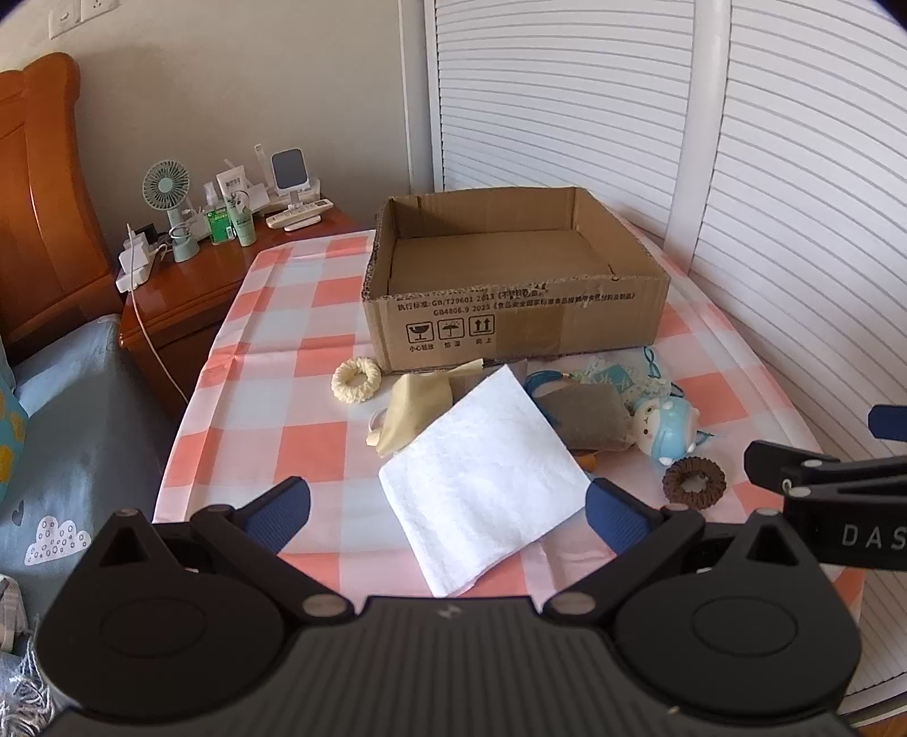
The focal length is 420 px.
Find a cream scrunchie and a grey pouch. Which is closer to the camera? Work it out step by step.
Cream scrunchie: at (356, 381), depth ≈ 35.9 cm
Grey pouch: at (587, 417), depth ≈ 28.9 cm
Comparison: 28.9 < 35.9
Closer to the camera: grey pouch
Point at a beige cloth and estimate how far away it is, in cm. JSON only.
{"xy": [411, 414], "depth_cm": 26.3}
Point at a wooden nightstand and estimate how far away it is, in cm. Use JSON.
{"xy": [187, 284], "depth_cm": 64.1}
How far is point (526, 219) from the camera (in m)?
0.522
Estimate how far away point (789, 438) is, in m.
0.274
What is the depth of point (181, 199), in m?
0.659
